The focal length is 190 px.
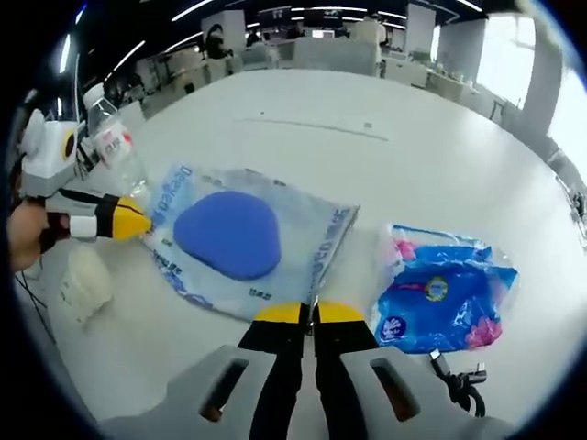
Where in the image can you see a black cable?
[458,379]

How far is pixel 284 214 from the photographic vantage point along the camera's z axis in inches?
6.38

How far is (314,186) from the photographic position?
0.198m

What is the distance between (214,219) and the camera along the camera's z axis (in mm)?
157

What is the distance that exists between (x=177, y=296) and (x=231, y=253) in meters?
0.064

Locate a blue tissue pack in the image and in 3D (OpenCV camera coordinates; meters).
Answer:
(445,288), at (0.102, 0.054, 0.106)

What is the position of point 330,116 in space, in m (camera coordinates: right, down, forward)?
(0.046, -0.172, 0.312)

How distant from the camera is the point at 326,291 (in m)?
0.131

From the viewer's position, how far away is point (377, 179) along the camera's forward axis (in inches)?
8.05

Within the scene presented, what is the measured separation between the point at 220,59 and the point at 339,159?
11.819 feet

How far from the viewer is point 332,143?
0.253 meters

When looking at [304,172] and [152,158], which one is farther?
[152,158]

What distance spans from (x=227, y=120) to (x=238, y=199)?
0.248 metres

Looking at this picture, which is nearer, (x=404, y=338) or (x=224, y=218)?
(x=404, y=338)

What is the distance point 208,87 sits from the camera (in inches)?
24.01

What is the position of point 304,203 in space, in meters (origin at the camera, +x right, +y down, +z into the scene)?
(0.000, -0.009, 0.168)

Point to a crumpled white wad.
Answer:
(84, 280)

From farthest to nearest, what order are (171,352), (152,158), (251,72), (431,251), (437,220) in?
(251,72) > (152,158) > (437,220) > (431,251) > (171,352)

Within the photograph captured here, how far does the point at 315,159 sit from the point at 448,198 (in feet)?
0.561

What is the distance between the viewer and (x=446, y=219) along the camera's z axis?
16.7cm
